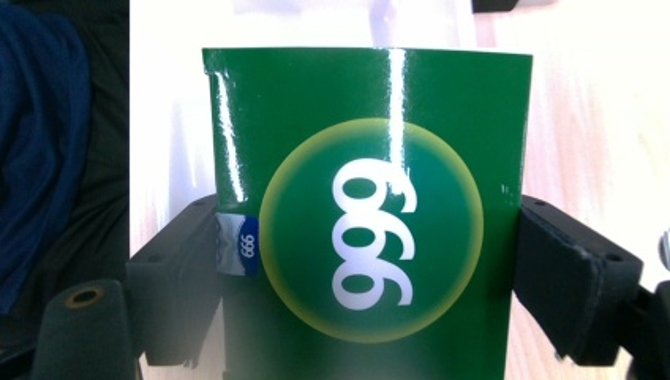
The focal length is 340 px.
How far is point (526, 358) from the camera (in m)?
0.309
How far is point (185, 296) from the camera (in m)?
0.070
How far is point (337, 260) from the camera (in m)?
0.083
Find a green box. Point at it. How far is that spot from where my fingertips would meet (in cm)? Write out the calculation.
Where the fingertips would meet: pixel (361, 209), depth ~ 11.2 cm
Green box: pixel (368, 136), depth ~ 7.9 cm
Forward = object depth - fingertip depth = 7.9 - 11.2 = -3.3 cm
Right of the fingertips ~ -0.1 cm
Down from the fingertips ~ -1.9 cm
Straight-line distance = sqrt(forward**2 + right**2 + down**2) = sqrt((-3.3)**2 + (-0.1)**2 + (-1.9)**2) = 3.8 cm
